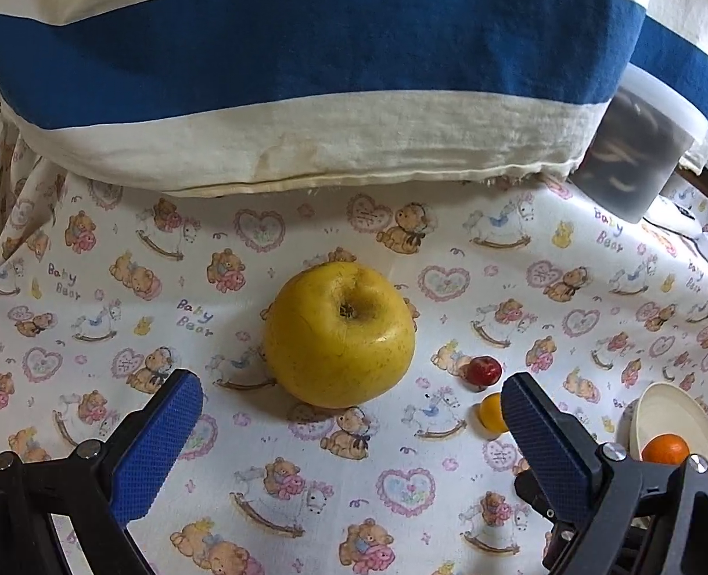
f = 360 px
How far away from the viewer does the spot at <360, 337> sit (centimeters)?
Answer: about 18.0 centimetres
How far from the camera would you say the spot at <247, 384> is (centimeters)?
Answer: about 21.4 centimetres
Need depth of the spot at <460, 345> from the camera. [centimeters]
Answer: about 27.0 centimetres
Which sits closer to the camera, the spot at <451, 236> or the spot at <293, 167>, in this frame?
Answer: the spot at <293, 167>
The spot at <162, 124> or the spot at <269, 196>: which one is farther away from the camera?
Answer: the spot at <269, 196>
Say how far the spot at <247, 384> is from the spot at <360, 337>. [centimeters]
Answer: about 8.7 centimetres
how far the spot at <451, 236> from the spot at <162, 124>
[centimeters]
Answer: about 18.0 centimetres
